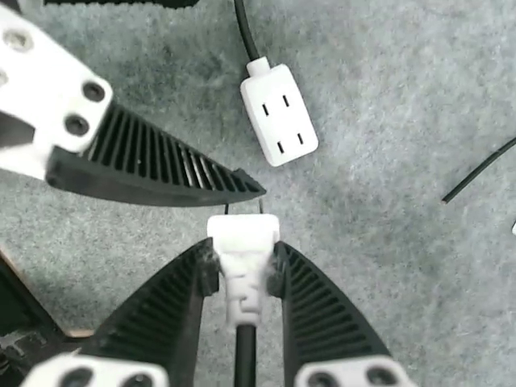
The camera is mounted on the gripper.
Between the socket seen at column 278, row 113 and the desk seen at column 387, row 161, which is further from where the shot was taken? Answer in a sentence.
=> Of the desk seen at column 387, row 161 and the socket seen at column 278, row 113, the one with the larger depth is the desk.
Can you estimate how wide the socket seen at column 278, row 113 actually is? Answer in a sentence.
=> The socket seen at column 278, row 113 is roughly 3.0 cm across.
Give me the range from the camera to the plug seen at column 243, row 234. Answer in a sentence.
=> The plug seen at column 243, row 234 has a depth from the camera of 12.4 cm.
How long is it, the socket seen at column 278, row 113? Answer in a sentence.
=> End to end, the socket seen at column 278, row 113 spans about 5.7 cm.
